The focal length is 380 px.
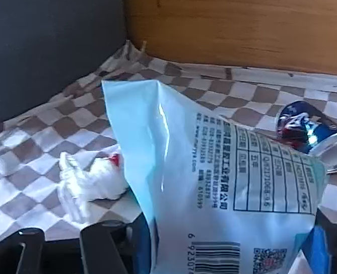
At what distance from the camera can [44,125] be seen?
1.820 ft

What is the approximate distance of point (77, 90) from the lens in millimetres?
647

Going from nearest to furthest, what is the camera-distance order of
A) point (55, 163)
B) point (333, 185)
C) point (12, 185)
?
1. point (333, 185)
2. point (12, 185)
3. point (55, 163)

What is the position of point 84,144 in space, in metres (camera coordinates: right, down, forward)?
(-0.118, 0.011, 0.518)

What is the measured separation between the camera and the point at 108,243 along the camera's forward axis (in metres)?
0.096

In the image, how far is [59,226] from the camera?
0.371 metres

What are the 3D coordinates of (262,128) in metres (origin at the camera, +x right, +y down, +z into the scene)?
(0.129, -0.012, 0.504)

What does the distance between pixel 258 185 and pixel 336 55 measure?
49.7 cm

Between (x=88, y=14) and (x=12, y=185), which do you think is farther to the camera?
(x=88, y=14)

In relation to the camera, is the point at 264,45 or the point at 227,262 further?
the point at 264,45

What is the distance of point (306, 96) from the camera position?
557 millimetres

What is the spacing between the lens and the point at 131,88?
14.0 centimetres

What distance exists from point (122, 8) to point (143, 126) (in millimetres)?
637

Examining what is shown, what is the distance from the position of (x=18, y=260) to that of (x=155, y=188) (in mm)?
53

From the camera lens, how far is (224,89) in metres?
0.620

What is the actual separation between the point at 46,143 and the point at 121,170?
0.175m

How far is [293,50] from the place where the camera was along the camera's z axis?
58.0 centimetres
